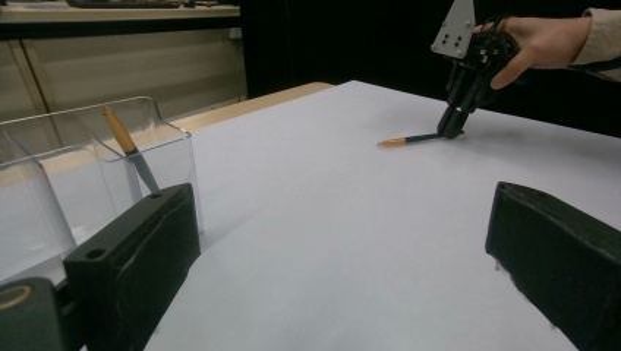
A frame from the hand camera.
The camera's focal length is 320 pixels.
The real-world distance between pixel (x=450, y=288) and pixel (x=235, y=41) is approximately 1884 millimeters.
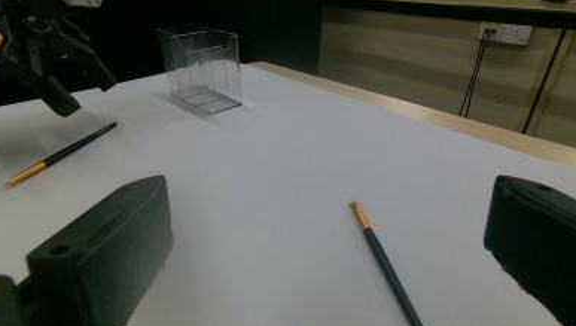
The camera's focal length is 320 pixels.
The real-world distance between pixel (x=360, y=225) and pixel (x=57, y=17) is approximately 386 millimeters.
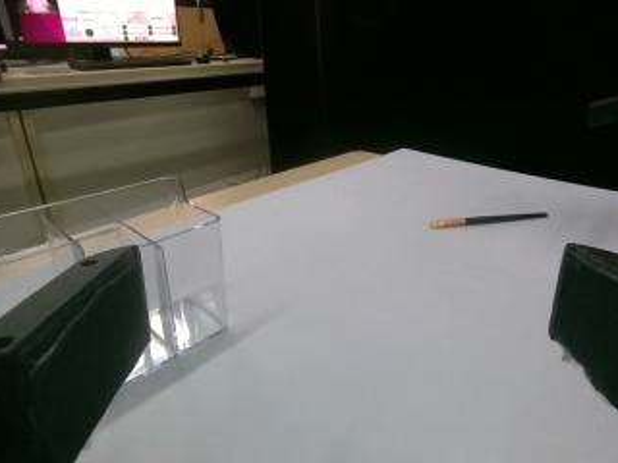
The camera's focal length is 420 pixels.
The real-world distance between pixel (x=186, y=178) and the box at (x=190, y=276) is approximately 1602 millimeters.
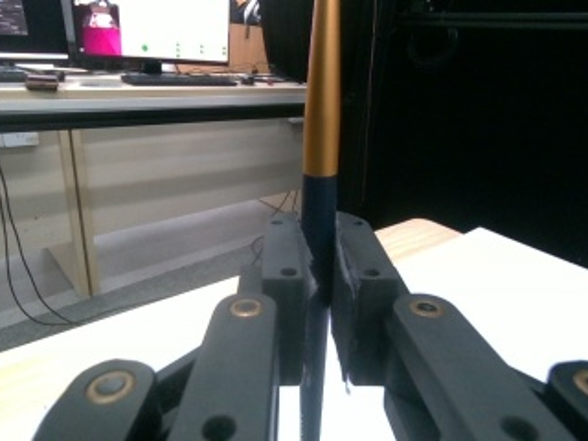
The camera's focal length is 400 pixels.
The real-world distance between the upright pencil at (x=322, y=138) and pixel (x=293, y=322) is approximately 42 millimeters.
